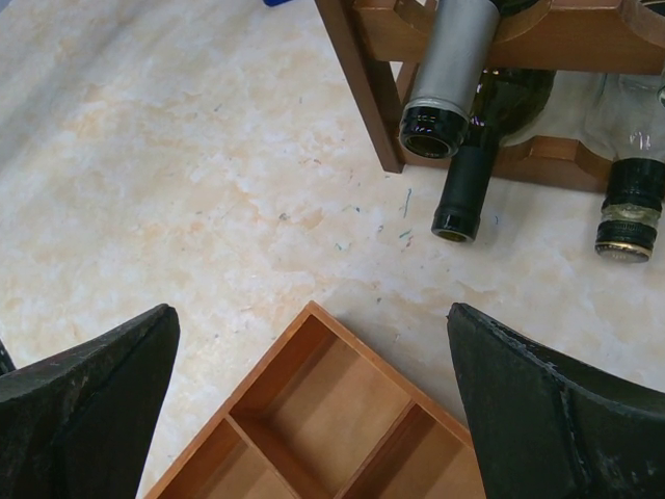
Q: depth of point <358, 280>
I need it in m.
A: 0.335 m
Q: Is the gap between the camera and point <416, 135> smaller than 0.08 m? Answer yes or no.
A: no
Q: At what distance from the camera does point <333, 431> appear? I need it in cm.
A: 29.8 cm
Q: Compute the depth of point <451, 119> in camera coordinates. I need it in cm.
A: 19.1 cm
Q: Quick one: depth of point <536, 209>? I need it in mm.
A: 313 mm
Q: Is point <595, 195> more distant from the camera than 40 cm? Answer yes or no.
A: no
